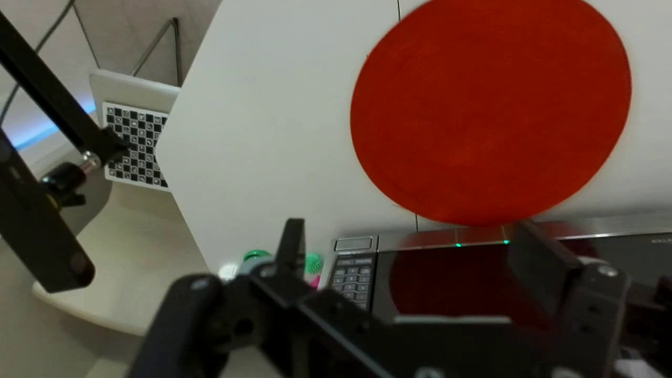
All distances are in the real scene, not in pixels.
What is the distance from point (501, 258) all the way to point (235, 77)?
47.4 centimetres

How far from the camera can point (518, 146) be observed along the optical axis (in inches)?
22.16

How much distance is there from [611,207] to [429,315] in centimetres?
34.2

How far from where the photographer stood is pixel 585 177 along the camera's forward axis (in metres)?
0.572

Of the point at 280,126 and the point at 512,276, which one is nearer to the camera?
the point at 512,276

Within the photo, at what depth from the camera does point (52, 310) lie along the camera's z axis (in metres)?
1.051

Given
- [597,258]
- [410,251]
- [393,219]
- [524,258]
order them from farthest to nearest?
[393,219], [410,251], [597,258], [524,258]

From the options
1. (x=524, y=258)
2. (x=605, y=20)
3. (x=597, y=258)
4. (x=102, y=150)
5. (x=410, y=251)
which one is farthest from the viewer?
(x=410, y=251)

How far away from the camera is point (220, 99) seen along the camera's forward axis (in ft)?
1.971

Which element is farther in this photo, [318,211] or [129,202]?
[129,202]

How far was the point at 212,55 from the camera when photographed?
561 millimetres

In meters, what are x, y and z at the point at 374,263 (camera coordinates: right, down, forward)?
(0.060, 0.119, 0.615)

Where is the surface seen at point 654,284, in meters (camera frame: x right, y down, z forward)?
(0.380, 0.114, 0.463)

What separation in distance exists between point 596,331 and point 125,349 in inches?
54.06

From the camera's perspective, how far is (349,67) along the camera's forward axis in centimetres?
53.9

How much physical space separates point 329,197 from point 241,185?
0.525 ft

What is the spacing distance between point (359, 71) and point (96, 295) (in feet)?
2.826

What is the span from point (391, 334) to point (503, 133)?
0.539 metres

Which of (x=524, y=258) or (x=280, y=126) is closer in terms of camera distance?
(x=524, y=258)

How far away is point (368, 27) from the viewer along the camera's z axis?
505mm

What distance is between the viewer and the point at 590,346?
0.078 meters

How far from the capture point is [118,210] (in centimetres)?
111.5

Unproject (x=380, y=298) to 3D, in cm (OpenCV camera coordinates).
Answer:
(6.2, 15.6, 55.2)
